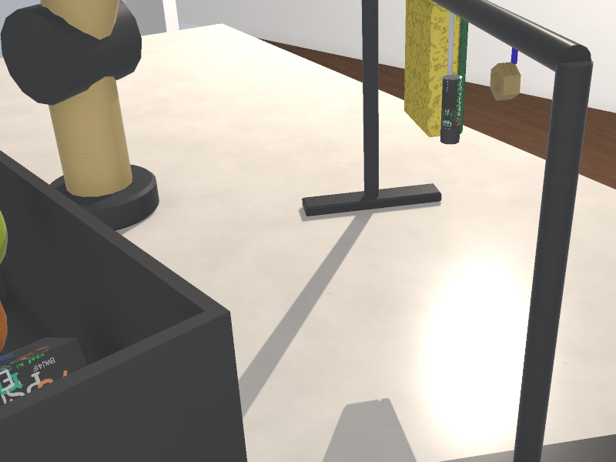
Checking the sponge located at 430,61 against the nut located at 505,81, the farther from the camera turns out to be the sponge.
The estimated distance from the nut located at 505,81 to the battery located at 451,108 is 119 mm.
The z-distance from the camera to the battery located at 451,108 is 543 mm.
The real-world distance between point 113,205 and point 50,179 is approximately 208 mm.
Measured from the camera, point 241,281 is 727 mm away.
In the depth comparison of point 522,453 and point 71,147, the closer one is point 522,453.
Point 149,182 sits 869 mm from the camera.
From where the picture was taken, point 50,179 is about 983 mm away.
